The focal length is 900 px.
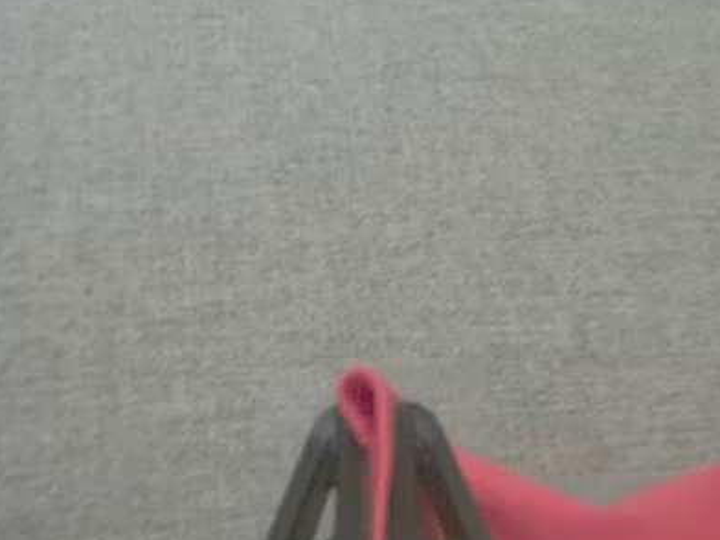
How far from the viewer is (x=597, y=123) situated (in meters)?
0.18

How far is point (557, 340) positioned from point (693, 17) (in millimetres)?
108

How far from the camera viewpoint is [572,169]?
6.76 inches

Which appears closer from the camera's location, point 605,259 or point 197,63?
point 605,259

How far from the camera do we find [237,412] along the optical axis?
132mm

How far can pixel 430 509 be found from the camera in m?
0.09

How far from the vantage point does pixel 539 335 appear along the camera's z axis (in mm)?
146

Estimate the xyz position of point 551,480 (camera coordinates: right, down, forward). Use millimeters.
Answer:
(28, 31, 129)

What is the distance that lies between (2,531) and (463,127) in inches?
4.32

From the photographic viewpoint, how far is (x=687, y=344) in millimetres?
147

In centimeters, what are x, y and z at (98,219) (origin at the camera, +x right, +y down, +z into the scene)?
(-4.4, -0.8, 15.3)

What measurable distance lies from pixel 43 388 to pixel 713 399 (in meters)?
0.10

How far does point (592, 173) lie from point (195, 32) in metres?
0.09

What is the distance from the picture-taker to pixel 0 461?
123mm

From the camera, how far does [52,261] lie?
0.15m

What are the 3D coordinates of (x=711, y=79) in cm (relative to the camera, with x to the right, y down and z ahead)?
(7.6, -4.1, 19.6)

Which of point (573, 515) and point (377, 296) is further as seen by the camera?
point (377, 296)

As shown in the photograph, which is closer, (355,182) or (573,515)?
(573,515)

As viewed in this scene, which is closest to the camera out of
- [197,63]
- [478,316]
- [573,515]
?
[573,515]

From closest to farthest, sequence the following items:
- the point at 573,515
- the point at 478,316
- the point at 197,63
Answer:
the point at 573,515, the point at 478,316, the point at 197,63

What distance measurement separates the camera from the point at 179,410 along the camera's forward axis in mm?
131

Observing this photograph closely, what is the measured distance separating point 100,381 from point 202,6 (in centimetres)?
9.6
